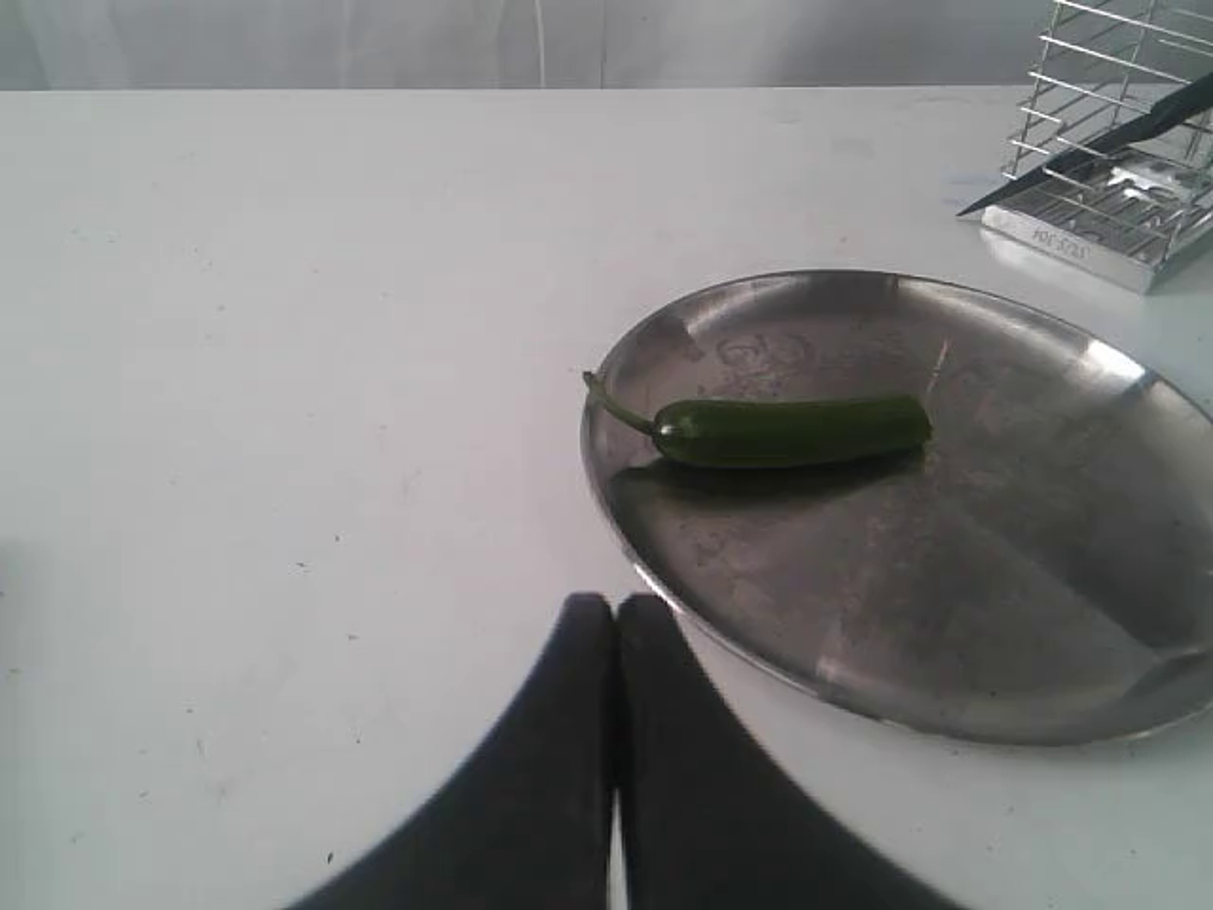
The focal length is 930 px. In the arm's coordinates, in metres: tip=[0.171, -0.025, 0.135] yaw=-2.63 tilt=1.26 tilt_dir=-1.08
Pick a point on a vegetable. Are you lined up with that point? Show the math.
Vegetable: pixel (795, 429)
Where the gripper would land if lowered straight down: below the picture
Gap right in the picture ≈ 0.081 m
Gap up in the picture ≈ 0.203 m
Picture right, in the arm's axes = (cos(yaw), sin(yaw)) = (cos(-2.63), sin(-2.63)) = (-0.872, -0.490)
Picture up, in the arm's axes = (-sin(yaw), cos(yaw)) = (0.490, -0.872)
Move = gap right * picture right + gap up * picture up = 0.081 * (-0.872, -0.490) + 0.203 * (0.490, -0.872) = (0.029, -0.217) m
Goal = tip + move = (0.171, -0.025) + (0.029, -0.217) = (0.200, -0.242) m
Length of the move = sqrt(0.029^2 + (-0.217)^2) = 0.219 m
Lined up (within 0.02 m)? 0.219 >= 0.02, so no
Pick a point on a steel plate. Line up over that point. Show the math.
Steel plate: pixel (986, 628)
Where the gripper would land if lowered straight down: below the picture
Gap right in the picture ≈ 0.135 m
Gap up in the picture ≈ 0.127 m
Picture right, in the arm's axes = (cos(yaw), sin(yaw)) = (cos(-2.63), sin(-2.63)) = (-0.872, -0.490)
Picture up, in the arm's axes = (-sin(yaw), cos(yaw)) = (0.490, -0.872)
Move = gap right * picture right + gap up * picture up = 0.135 * (-0.872, -0.490) + 0.127 * (0.490, -0.872) = (-0.055, -0.177) m
Goal = tip + move = (0.171, -0.025) + (-0.055, -0.177) = (0.116, -0.202) m
Length of the move = sqrt((-0.055)^2 + (-0.177)^2) = 0.185 m
Lined up already (within 0.02 m)? 0.185 >= 0.02, so no
